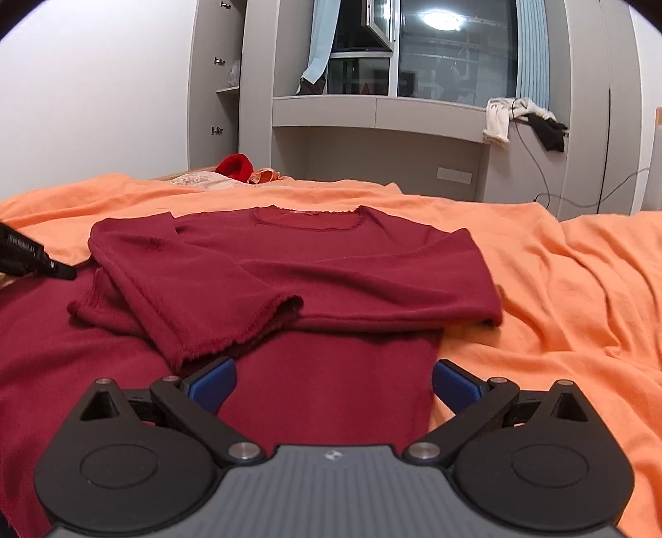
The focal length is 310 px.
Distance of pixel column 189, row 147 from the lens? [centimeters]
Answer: Roughly 185.2 centimeters from the viewpoint.
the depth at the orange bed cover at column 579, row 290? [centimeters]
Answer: 25.6 centimeters or so.
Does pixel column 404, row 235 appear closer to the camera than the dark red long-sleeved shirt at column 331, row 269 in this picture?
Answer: No
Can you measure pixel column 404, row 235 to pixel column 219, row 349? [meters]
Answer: My estimate is 0.280 meters.
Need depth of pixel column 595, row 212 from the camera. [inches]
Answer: 51.2 inches.
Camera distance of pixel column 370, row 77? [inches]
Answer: Approximately 84.0 inches.
